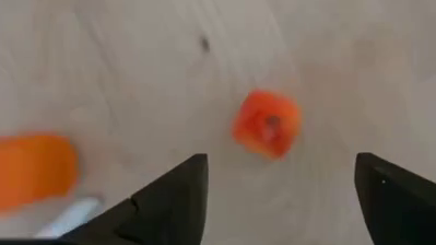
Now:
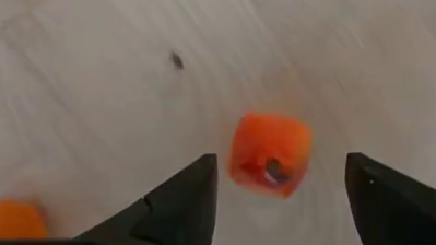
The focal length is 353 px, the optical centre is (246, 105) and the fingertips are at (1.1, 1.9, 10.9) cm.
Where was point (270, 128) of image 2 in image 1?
[270, 98]
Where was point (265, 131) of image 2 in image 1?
[266, 100]
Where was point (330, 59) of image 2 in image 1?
[324, 59]
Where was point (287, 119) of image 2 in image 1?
[285, 97]
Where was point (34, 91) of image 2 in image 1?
[89, 51]
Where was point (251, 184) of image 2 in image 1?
[250, 141]
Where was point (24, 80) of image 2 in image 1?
[84, 41]
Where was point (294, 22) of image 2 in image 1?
[299, 27]
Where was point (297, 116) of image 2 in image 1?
[293, 97]
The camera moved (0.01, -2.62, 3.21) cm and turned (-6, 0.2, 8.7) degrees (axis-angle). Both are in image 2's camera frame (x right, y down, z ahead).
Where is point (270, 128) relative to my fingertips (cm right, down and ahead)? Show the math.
Same point in image 1: (270, 98)
Lens distortion: small
With the camera's turn undone = (270, 98) rotated by (6, -0.2, -8.7) degrees = (265, 57)
Parallax in y = 57 − 128 = -71 px
Pixels from centre = 57 − 105 = -48 px
Depth = (focal length × move down − pixels from centre × move ahead) / parallax = (353 × (-2.62) − (-48) × 3.21) / (-71) = (-924.86 − (-154.08)) / (-71) = -770.78 / (-71) = 10.9 cm
Right of the camera = (x − centre x) × depth / focal length = (270 − 246) × 10.9 / 353 = 0.7 cm
Down from the camera = (y − centre y) × depth / focal length = (128 − 105) × 10.9 / 353 = 0.7 cm
From the fingertips = (right, down, depth) − fingertips = (0.7, 0.7, 10.9) − (1.1, 1.9, 10.9) = (-0.4, -1.2, 0.0) cm
Between the fingers? maybe
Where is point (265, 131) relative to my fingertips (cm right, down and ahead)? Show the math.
Same point in image 1: (266, 100)
Lens distortion: small
With the camera's turn undone = (266, 100) rotated by (6, -0.2, -8.7) degrees = (261, 60)
Parallax in y = 60 − 131 = -71 px
Pixels from centre = 60 − 105 = -45 px
Depth = (focal length × move down − pixels from centre × move ahead) / parallax = (353 × (-2.62) − (-45) × 3.21) / (-71) = (-924.86 − (-144.45)) / (-71) = -780.41 / (-71) = 11.0 cm
Right of the camera = (x − centre x) × depth / focal length = (265 − 246) × 11.0 / 353 = 0.6 cm
Down from the camera = (y − centre y) × depth / focal length = (131 − 105) × 11.0 / 353 = 0.8 cm
From the fingertips = (right, down, depth) − fingertips = (0.6, 0.8, 11.0) − (1.1, 1.9, 10.9) = (-0.5, -1.1, 0.1) cm
Between the fingers? yes
